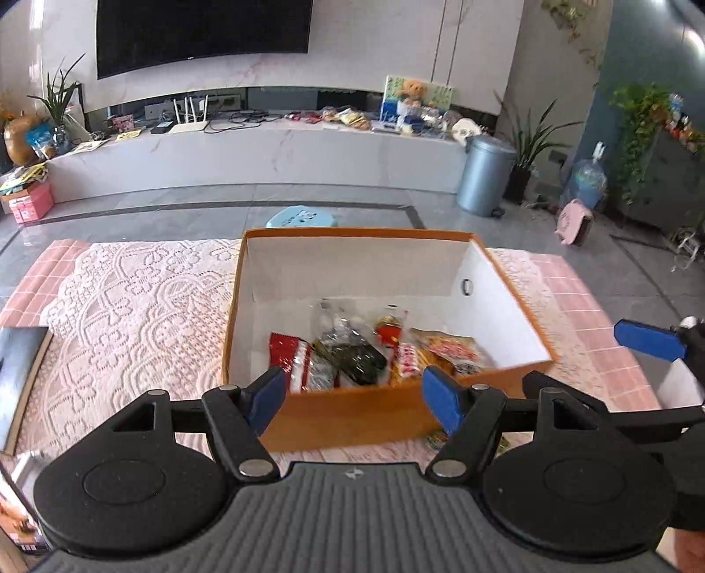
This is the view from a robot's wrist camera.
Q: Determine whether pixel <452, 521> is located at a distance greater than 20mm from the camera.
A: yes
Q: In this photo, does pixel <159, 419> lie less than 100mm from the point the shot was taken from?
A: yes
Q: What depth would a depth sensor at the camera report for pixel <179, 95>?
A: Roughly 1371mm.
